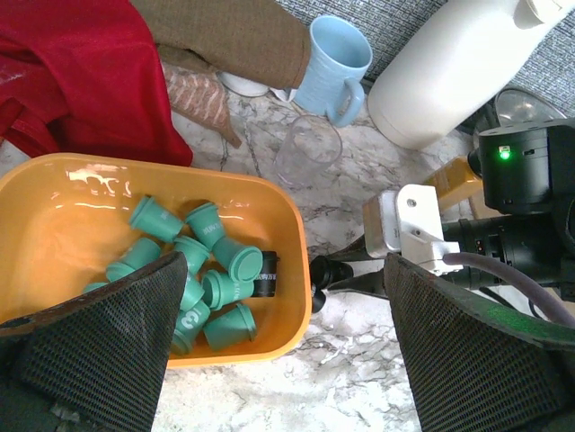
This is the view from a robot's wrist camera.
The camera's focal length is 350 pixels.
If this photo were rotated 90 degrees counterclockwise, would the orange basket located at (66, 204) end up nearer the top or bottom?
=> Bottom
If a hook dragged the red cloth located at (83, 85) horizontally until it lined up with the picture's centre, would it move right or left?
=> Right
